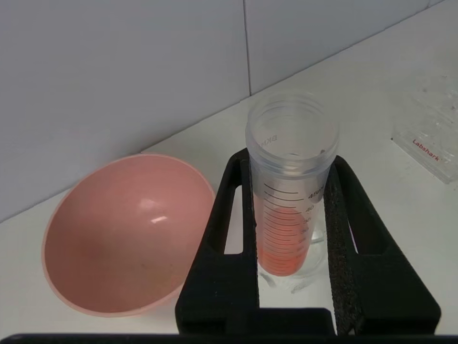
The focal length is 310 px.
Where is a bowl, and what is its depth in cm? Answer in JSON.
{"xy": [128, 222], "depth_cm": 32.9}
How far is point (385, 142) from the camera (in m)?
0.403
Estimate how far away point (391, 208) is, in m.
0.351
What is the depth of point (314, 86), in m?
0.465
